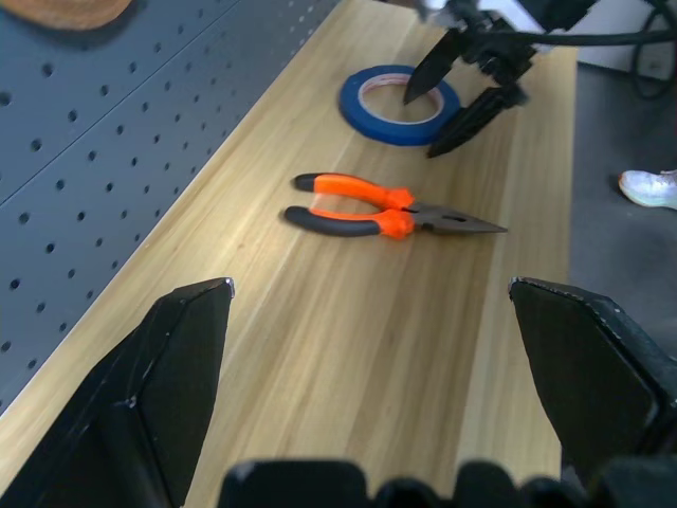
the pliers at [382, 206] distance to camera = 0.320 m
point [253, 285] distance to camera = 0.276 m
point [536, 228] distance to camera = 0.322 m
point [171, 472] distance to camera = 0.069 m
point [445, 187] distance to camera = 0.340 m
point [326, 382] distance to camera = 0.246 m
